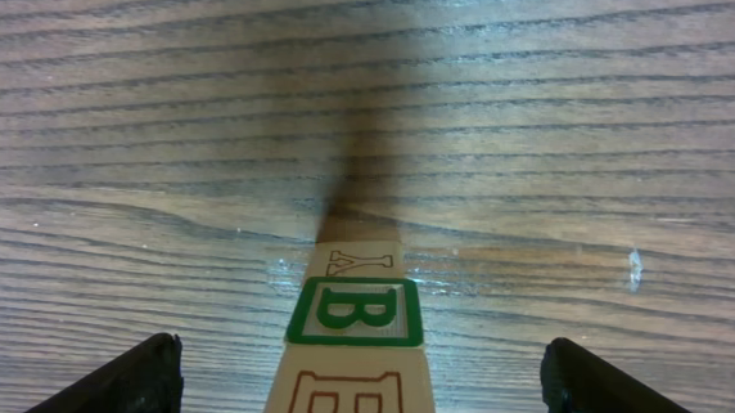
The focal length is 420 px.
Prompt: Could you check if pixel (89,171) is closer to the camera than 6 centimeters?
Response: no

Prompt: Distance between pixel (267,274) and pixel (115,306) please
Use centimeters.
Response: about 6.0 centimeters

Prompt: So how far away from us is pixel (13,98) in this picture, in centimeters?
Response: about 13.1 centimeters

